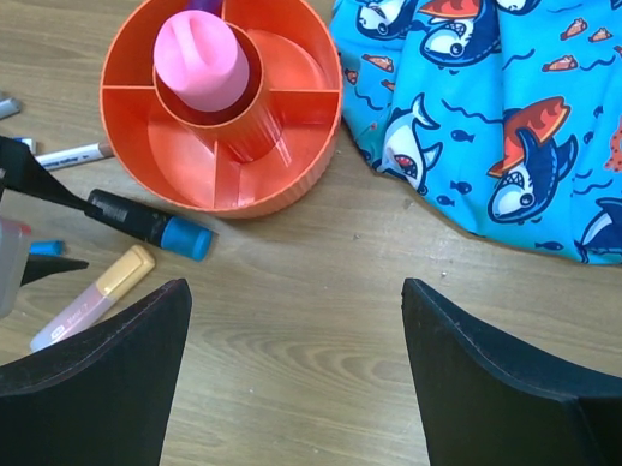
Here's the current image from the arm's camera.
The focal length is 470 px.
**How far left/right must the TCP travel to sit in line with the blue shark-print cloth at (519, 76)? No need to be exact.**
14 centimeters right

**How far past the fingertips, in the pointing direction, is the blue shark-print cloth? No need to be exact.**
19 centimeters

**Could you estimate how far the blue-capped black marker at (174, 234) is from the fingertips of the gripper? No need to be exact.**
23 centimeters

